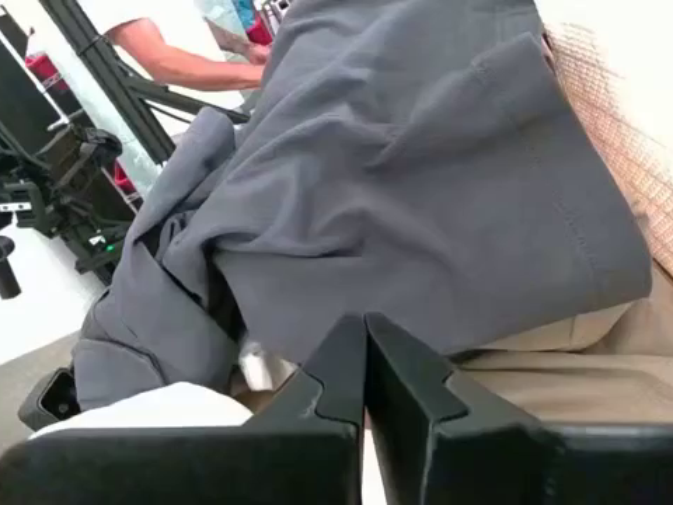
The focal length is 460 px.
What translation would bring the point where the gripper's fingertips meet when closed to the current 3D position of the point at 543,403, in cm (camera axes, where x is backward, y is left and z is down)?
(-11.7, -9.5, 5.6)

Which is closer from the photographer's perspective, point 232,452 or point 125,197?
point 232,452

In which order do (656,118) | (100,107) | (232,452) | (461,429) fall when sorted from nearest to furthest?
1. (232,452)
2. (461,429)
3. (656,118)
4. (100,107)

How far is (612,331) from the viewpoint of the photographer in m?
0.244

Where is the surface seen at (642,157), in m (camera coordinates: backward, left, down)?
(-0.221, -0.147, -0.046)

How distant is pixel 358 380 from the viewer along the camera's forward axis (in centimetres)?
7.1

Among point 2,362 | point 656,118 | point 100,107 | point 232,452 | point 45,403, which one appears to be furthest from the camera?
point 2,362

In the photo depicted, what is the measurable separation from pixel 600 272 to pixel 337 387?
17.2cm

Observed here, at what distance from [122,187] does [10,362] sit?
1685 mm

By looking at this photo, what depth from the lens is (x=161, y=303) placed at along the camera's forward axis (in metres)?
0.283

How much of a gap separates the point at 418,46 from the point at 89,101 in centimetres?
252.4

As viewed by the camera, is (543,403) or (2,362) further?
(2,362)

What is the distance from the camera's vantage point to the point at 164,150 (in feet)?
2.395

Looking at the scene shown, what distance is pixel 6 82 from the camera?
2310 mm

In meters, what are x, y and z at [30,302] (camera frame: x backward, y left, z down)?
(-2.950, 2.042, 0.331)

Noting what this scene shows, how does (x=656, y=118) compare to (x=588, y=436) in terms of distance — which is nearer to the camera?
(x=588, y=436)

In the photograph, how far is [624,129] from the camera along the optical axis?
22.5 centimetres

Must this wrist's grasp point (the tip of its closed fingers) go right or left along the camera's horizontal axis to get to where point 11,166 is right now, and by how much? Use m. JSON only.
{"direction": "left", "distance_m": 0.526}

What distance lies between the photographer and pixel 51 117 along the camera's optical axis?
2.401 metres

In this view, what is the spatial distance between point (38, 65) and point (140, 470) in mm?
2808

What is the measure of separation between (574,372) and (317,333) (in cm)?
13.4

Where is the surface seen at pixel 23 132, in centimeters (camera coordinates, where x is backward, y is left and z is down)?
(-243.9, 172.8, -66.1)

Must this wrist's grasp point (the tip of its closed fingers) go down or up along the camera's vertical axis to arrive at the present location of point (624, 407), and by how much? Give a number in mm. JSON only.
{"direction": "down", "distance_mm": 52}

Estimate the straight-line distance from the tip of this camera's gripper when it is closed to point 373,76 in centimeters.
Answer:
16.2

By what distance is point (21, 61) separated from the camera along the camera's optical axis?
226.0cm

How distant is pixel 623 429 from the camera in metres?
0.037
